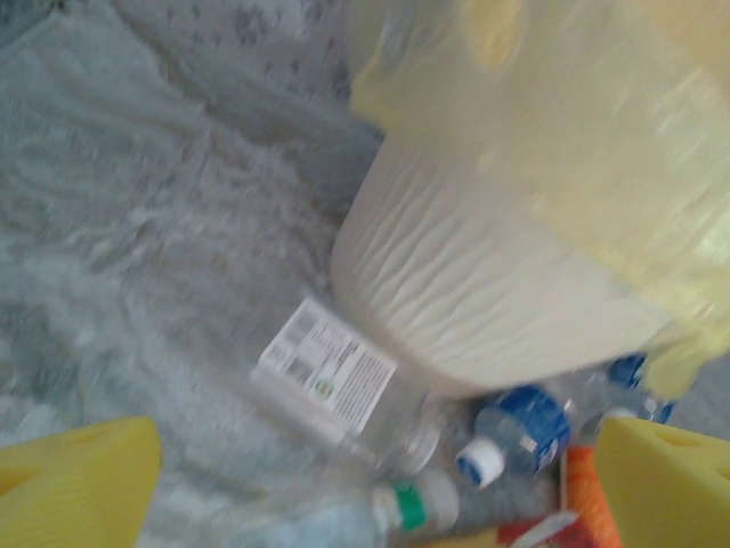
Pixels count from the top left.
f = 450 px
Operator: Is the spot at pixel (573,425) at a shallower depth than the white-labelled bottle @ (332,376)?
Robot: nope
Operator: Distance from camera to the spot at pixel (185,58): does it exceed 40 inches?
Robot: nope
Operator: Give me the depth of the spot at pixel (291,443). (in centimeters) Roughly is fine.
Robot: approximately 33 centimeters
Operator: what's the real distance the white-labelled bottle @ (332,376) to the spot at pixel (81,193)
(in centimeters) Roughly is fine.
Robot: approximately 25 centimeters
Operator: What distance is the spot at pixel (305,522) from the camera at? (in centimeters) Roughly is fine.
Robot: approximately 31 centimeters
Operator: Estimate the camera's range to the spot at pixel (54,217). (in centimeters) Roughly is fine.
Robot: approximately 33 centimeters
